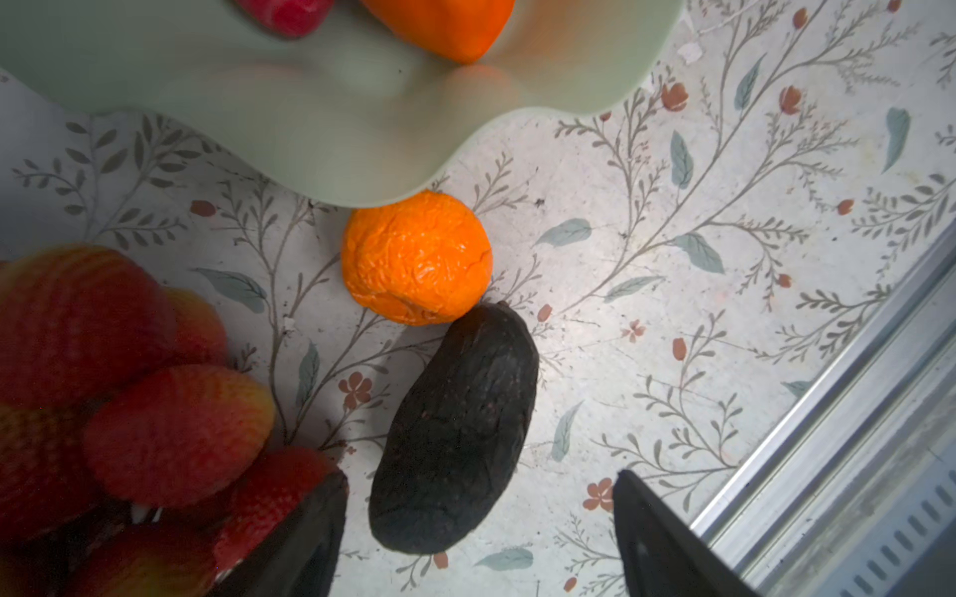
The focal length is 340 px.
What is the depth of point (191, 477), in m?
0.09
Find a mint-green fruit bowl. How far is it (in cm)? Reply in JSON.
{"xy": [340, 110], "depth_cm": 10.8}
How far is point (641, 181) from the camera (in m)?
0.15
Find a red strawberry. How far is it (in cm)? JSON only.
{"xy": [177, 436], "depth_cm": 8.4}
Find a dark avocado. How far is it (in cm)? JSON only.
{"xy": [463, 417], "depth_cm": 11.2}
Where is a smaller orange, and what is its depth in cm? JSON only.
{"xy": [416, 247], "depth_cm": 9.9}
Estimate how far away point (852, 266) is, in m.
0.17
